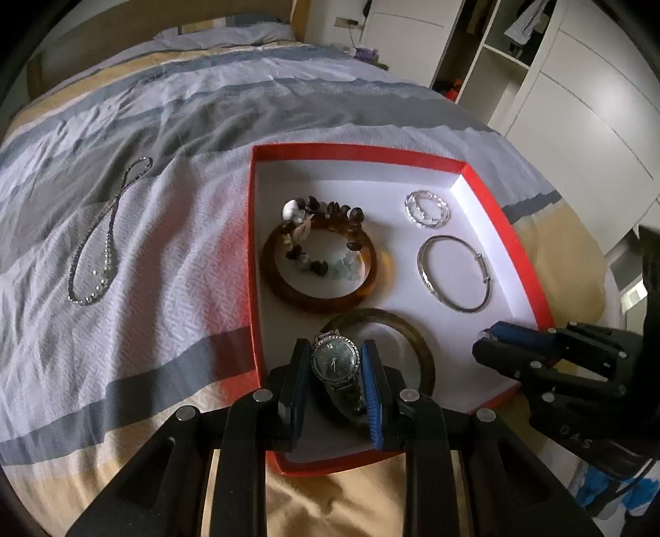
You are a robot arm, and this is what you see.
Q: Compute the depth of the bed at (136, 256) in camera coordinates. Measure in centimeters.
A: ~13.3 cm
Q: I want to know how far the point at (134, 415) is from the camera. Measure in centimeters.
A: ~8.8 cm
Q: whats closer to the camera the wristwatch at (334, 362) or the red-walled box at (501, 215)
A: the wristwatch
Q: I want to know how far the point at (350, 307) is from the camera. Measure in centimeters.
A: ~15.3 cm
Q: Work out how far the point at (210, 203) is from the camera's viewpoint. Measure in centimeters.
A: ~17.8 cm
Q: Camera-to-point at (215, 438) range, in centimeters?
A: ~6.1 cm
